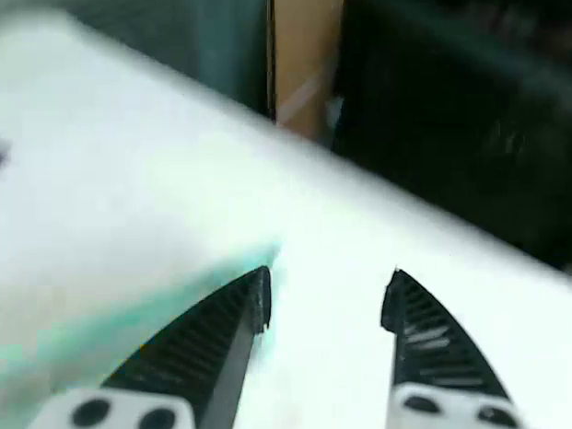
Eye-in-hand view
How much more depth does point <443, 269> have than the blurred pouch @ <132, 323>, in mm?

By about 77 mm.

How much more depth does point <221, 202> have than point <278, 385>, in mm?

By about 102 mm.

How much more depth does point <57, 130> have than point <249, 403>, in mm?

By about 146 mm.

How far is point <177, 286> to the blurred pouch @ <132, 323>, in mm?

Close to 48 mm.

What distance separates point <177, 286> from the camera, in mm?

It's roughly 382 mm from the lens.

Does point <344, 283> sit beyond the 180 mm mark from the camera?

Yep.

